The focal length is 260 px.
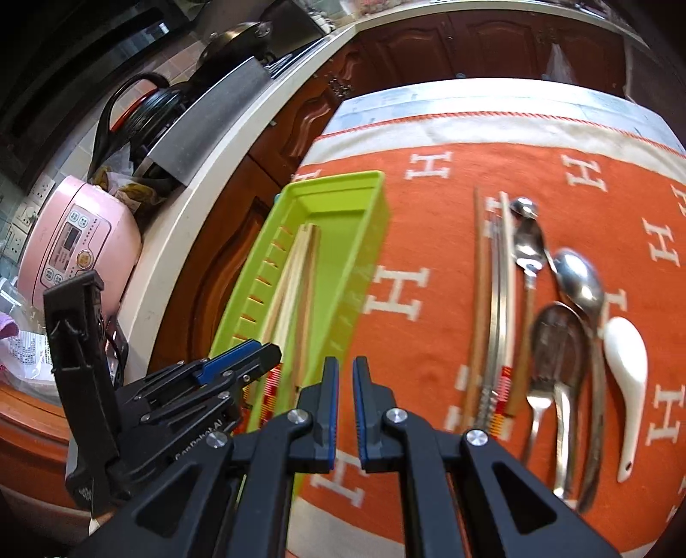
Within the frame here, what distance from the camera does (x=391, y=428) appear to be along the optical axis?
7.5 cm

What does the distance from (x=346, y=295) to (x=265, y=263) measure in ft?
0.368

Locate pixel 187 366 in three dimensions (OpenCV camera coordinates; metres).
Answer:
(-0.121, 0.055, 0.172)

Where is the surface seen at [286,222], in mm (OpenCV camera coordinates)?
(-62, -80, 272)

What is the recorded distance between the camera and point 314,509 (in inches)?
6.35

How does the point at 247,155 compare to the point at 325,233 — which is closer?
the point at 325,233

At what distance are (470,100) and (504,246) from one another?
26.4 cm

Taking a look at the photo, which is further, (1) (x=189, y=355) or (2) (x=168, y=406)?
(1) (x=189, y=355)

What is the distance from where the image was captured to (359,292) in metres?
0.208

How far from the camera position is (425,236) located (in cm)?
21.7

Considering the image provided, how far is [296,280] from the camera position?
0.257 meters

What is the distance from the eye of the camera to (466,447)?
0.063 metres

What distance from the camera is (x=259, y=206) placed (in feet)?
1.407

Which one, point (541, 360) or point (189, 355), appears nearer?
point (541, 360)

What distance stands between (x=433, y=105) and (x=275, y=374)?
405 mm

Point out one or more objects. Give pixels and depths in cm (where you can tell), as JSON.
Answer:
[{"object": "white ceramic spoon", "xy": [628, 365]}, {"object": "pink rice cooker", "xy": [82, 245]}, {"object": "tray", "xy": [343, 178], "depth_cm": 23.1}, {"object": "fork", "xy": [538, 399], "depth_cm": 12.6}, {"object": "black kettle", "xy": [142, 107]}]

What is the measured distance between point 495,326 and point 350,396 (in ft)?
0.392

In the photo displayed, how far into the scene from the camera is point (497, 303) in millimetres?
165
